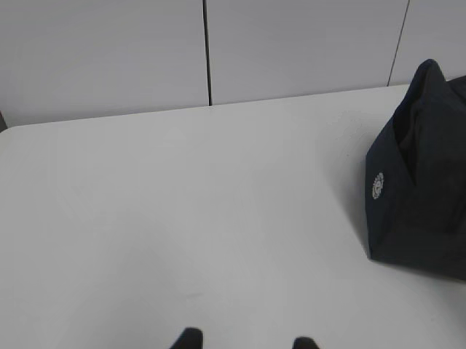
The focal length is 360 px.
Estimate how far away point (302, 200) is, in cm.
49.7
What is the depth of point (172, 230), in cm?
45.7
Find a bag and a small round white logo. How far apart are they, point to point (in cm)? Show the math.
Bag: pixel (416, 156), depth: about 34.6 cm
Small round white logo: pixel (377, 187), depth: about 44.7 cm
Gap in the image plane: about 3.6 cm
Depth gap = 44.7 - 34.6 = 10.1 cm
Straight-line distance = sqrt(gap in the image plane^2 + depth gap^2) = sqrt(3.6^2 + 10.1^2) = 10.7 cm
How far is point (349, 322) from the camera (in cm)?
36.8
